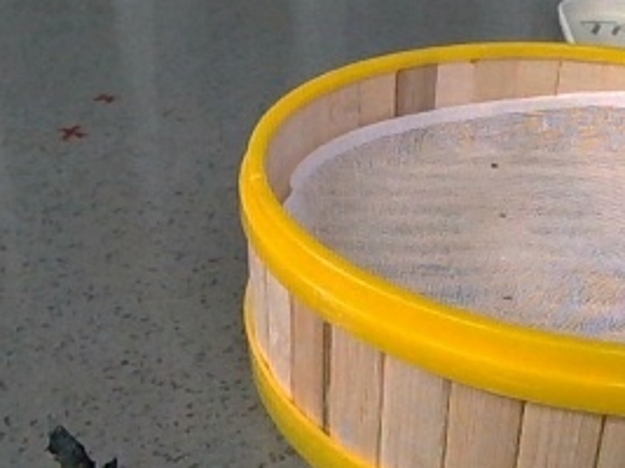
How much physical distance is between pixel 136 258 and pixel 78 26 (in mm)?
312

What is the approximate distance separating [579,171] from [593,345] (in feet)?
0.58

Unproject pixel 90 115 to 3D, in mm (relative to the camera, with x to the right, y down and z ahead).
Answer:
(-110, -58, 486)

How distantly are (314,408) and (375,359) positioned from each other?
0.04 m

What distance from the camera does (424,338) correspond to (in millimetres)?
204

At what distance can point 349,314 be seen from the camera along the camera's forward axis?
217 mm

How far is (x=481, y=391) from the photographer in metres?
0.20

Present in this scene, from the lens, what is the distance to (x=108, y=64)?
1.829ft

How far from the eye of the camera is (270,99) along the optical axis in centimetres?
50.8

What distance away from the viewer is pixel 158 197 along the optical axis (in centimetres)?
40.5

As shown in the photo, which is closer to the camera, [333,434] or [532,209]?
[333,434]

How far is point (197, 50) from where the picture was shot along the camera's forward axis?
58.4 cm

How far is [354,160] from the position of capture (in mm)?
346

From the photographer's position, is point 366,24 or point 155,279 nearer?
point 155,279

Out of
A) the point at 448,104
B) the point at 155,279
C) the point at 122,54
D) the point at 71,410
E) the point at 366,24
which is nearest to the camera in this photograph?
the point at 71,410

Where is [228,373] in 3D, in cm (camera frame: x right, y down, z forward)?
(-2.6, 4.4, 29.5)

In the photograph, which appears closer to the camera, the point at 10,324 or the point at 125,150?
the point at 10,324

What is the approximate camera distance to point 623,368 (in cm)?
18.9

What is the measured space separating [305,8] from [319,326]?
19.00 inches

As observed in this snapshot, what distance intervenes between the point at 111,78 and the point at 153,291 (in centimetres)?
23.0

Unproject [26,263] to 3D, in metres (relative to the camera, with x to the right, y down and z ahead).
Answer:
(-0.104, 0.011, 0.356)

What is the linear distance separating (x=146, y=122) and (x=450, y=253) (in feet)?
0.73

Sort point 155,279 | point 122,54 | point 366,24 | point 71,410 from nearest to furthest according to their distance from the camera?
point 71,410 → point 155,279 → point 122,54 → point 366,24
